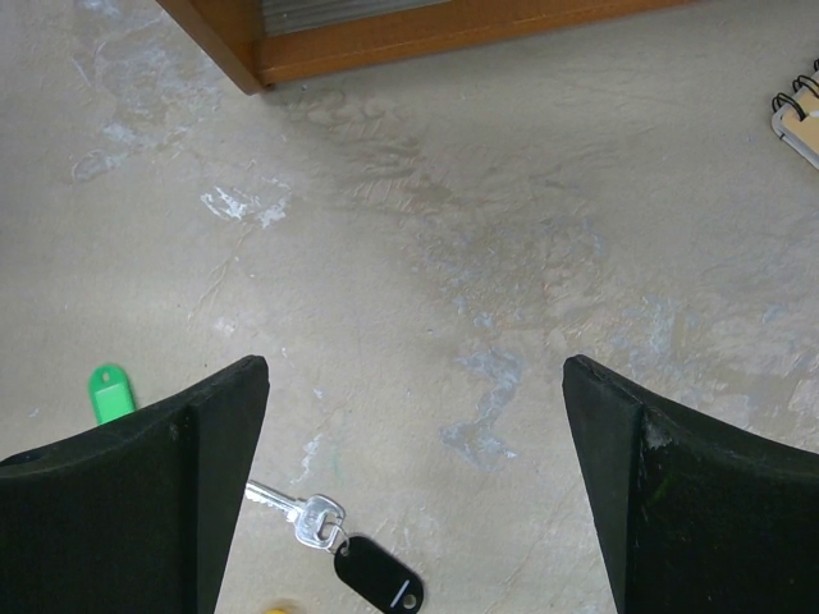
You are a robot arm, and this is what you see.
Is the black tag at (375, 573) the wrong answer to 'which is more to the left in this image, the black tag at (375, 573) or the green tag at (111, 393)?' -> yes
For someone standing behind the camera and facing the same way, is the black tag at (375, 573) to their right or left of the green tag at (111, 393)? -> right
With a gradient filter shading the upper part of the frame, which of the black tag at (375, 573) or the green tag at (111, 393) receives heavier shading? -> the green tag
